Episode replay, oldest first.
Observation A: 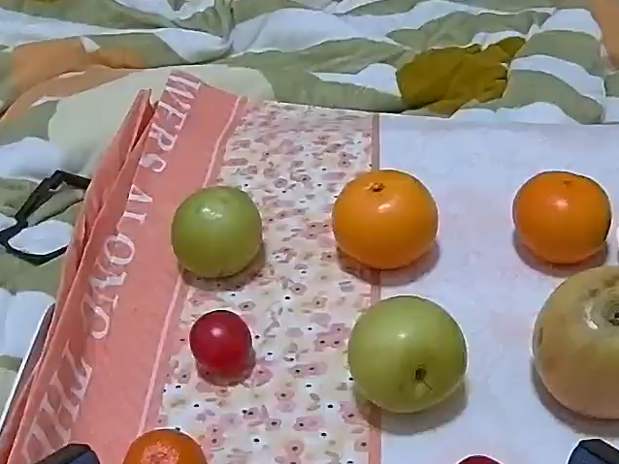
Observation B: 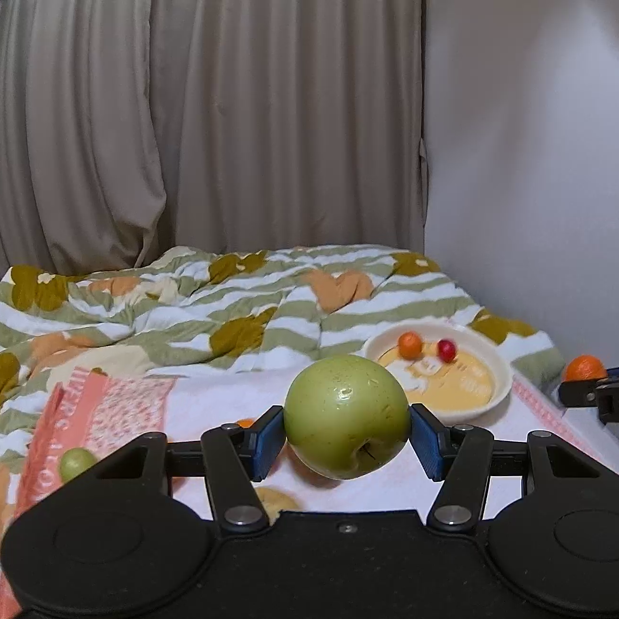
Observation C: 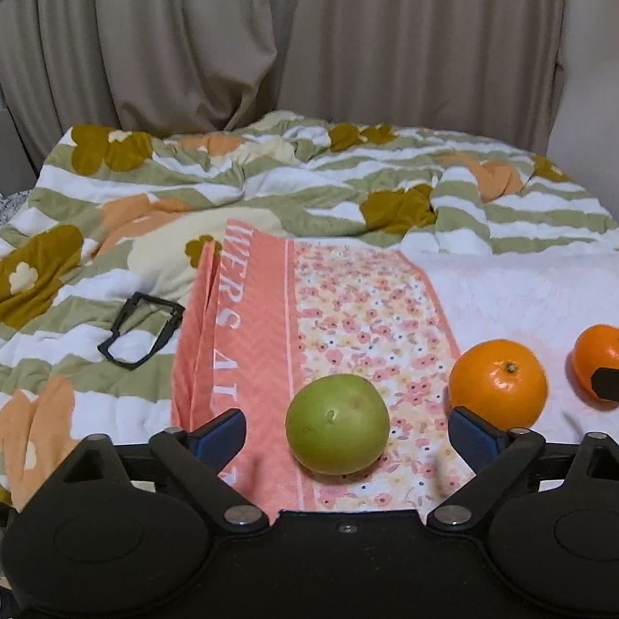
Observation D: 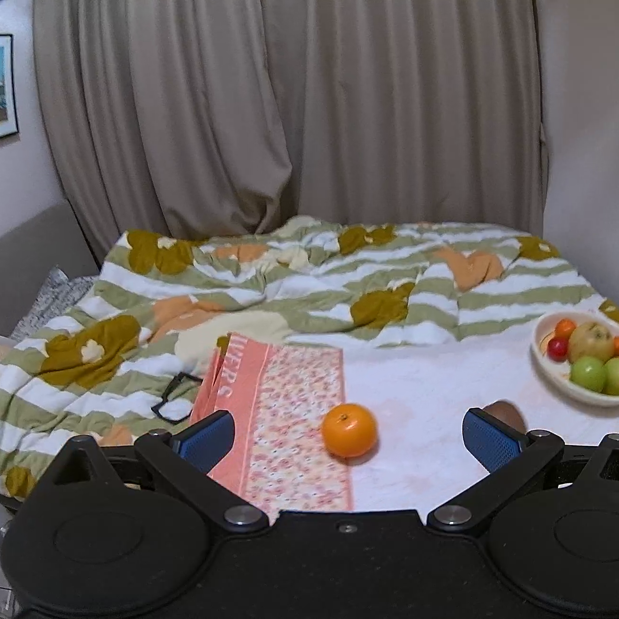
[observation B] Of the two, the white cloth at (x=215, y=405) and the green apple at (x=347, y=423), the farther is the white cloth.
